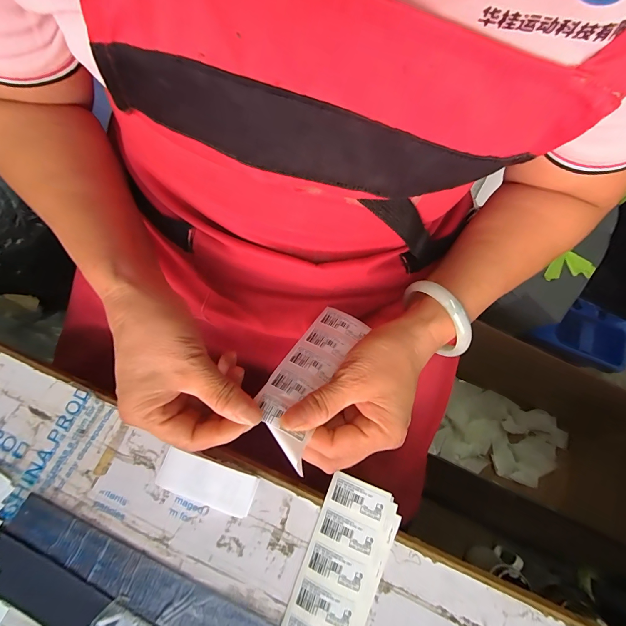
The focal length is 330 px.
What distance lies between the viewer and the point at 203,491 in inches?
10.09

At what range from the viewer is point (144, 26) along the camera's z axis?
14.3 cm

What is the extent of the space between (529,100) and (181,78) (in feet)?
0.58

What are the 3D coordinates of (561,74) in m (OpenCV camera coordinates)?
(0.120, -0.115, 0.156)

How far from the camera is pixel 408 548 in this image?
0.27 metres

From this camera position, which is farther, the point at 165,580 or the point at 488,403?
the point at 488,403

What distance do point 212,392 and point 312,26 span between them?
0.680 feet

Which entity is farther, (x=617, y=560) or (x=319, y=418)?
(x=617, y=560)

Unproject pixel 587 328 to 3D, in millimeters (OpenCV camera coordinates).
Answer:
(824, 47, 978)

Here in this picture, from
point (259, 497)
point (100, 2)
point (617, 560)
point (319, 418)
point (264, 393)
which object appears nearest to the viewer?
point (100, 2)

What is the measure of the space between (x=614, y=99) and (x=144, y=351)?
0.29 m

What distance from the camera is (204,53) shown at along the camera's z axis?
0.499 feet

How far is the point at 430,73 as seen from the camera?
16.0cm

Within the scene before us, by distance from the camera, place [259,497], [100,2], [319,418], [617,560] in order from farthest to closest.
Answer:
[617,560], [259,497], [319,418], [100,2]

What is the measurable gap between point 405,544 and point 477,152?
296mm

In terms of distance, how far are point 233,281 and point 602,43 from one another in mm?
262

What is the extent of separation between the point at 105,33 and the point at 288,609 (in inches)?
14.82

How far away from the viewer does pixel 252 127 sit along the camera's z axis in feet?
0.58

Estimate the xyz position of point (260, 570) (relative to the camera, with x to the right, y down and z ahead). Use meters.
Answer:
(-0.042, 0.207, 0.262)

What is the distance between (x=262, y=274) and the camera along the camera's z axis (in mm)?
281

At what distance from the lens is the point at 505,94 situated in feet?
0.55

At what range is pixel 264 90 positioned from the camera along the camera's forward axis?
165 mm
